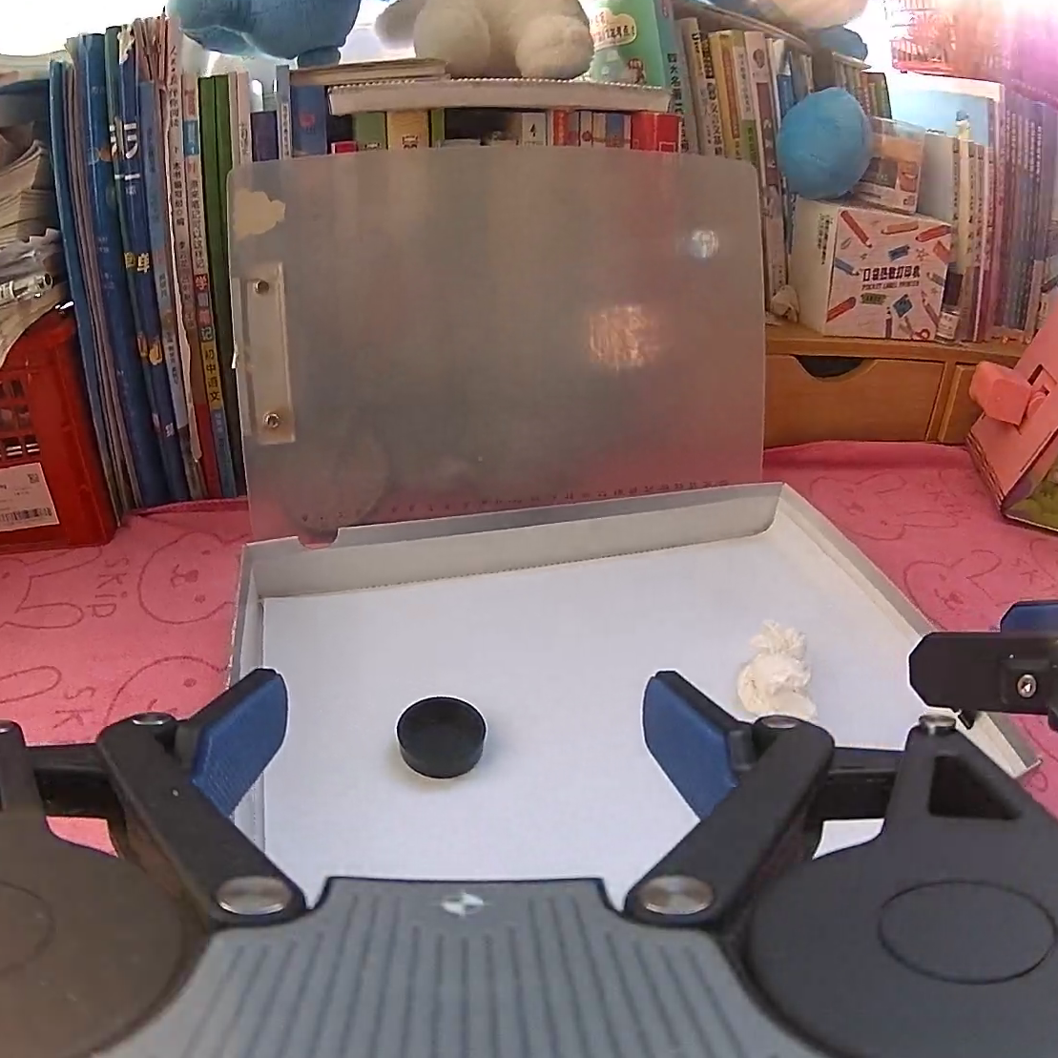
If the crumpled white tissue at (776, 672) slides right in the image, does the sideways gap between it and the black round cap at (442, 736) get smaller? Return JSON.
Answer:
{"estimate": "no"}
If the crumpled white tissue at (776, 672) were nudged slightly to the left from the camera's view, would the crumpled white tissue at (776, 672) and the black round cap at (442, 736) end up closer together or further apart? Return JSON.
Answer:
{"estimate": "closer together"}
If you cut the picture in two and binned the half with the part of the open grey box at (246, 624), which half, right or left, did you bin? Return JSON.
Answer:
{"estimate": "left"}
